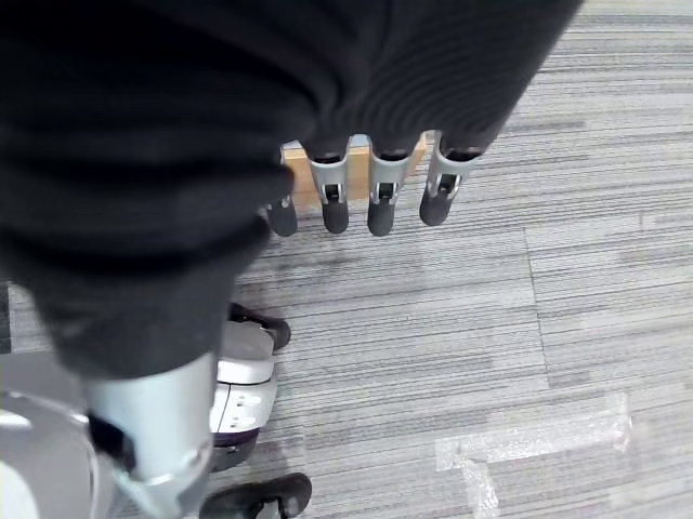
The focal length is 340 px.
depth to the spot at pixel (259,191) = 6.3 centimetres
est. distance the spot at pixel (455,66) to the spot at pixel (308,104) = 3.0 centimetres
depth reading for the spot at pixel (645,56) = 59.1 centimetres
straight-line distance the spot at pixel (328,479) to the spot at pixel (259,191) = 61.5 centimetres
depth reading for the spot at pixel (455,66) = 6.5 centimetres
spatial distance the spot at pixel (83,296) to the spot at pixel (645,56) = 89.9 centimetres
